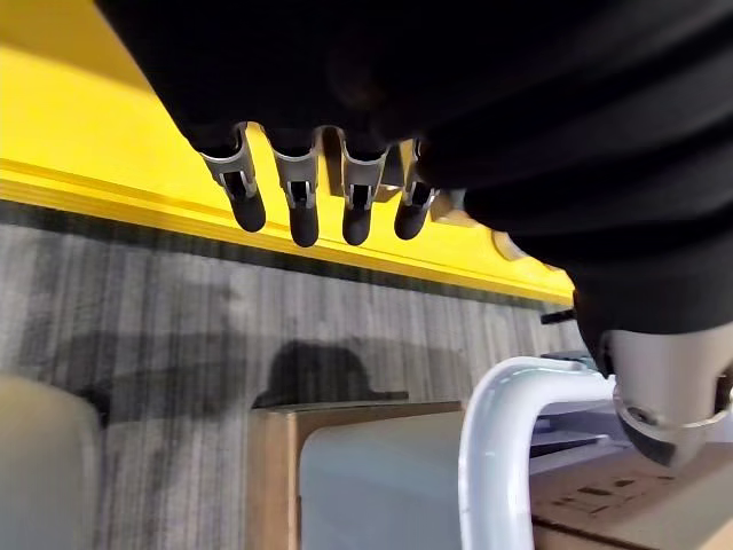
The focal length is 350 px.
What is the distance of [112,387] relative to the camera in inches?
18.78

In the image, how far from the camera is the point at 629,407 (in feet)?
0.264

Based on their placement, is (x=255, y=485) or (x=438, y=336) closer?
(x=255, y=485)

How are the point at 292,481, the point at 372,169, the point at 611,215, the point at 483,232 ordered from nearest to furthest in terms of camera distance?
the point at 611,215 < the point at 372,169 < the point at 292,481 < the point at 483,232

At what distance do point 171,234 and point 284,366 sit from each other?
287 millimetres

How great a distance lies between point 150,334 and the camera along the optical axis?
0.518 meters

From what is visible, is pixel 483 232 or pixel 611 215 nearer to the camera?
pixel 611 215

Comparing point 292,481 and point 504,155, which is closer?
point 504,155

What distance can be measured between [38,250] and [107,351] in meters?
0.165

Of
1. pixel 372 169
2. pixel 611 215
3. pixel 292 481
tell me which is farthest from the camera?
pixel 292 481

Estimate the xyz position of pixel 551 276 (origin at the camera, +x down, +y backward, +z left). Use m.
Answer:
(-0.022, -0.719, -0.370)

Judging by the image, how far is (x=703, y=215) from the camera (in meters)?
0.045

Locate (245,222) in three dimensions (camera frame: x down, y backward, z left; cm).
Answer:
(-3.0, -15.9, 5.9)

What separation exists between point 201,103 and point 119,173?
379 mm

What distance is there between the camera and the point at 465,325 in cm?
87.3

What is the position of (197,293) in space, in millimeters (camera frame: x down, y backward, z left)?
(11, -567, 288)

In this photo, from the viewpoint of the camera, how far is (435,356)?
797mm

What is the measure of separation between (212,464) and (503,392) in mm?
479

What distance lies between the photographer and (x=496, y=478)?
0.651 ft

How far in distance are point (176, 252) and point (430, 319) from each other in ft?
1.756

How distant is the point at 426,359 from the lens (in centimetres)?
78.0

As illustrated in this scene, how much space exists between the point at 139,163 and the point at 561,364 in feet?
1.460

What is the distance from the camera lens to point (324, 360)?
2.134 feet
